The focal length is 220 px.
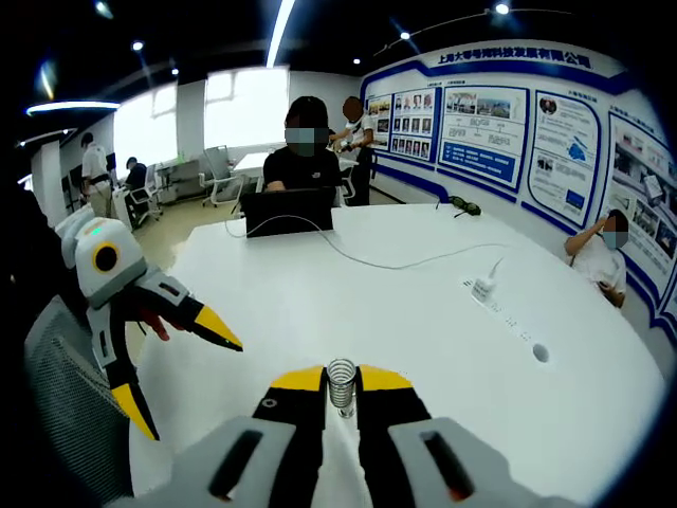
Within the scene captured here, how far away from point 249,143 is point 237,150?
0.902 feet

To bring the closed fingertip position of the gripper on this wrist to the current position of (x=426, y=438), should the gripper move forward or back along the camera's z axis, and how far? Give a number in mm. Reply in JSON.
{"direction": "back", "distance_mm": 81}

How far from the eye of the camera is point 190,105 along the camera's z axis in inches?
108.02

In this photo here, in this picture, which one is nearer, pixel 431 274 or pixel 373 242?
pixel 431 274

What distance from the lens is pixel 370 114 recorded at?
3.683 meters

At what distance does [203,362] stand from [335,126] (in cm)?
485.9

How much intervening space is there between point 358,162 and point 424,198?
124.4cm

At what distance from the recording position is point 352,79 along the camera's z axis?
3648mm

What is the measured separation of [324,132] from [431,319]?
0.815 m

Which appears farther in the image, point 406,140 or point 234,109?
point 234,109

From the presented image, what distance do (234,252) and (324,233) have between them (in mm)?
230

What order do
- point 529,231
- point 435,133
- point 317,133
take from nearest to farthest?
1. point 317,133
2. point 529,231
3. point 435,133

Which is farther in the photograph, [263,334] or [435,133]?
[435,133]

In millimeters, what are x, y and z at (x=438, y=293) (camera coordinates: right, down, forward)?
(174, 58, 373)

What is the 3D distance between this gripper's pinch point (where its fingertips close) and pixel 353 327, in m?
0.182

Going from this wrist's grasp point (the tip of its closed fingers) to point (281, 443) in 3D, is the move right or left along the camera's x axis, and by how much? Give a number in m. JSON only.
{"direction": "left", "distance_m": 0.020}

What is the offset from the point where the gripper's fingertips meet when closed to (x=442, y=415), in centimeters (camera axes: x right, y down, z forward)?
(10.8, 10.9, 6.0)

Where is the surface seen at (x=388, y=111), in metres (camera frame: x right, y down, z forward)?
(0.803, -2.583, 3.149)

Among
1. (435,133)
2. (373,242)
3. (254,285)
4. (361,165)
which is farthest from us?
(435,133)

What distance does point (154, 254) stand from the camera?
1.922 m

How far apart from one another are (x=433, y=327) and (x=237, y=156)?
182.74 inches

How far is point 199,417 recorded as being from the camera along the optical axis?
16.1 cm

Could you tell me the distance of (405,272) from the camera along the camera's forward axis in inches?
16.88

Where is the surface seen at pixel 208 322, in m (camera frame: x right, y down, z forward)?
(-0.111, 0.050, 0.157)

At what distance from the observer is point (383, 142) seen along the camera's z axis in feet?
11.615

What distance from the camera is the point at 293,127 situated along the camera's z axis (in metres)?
0.754

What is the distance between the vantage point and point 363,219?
0.658 m
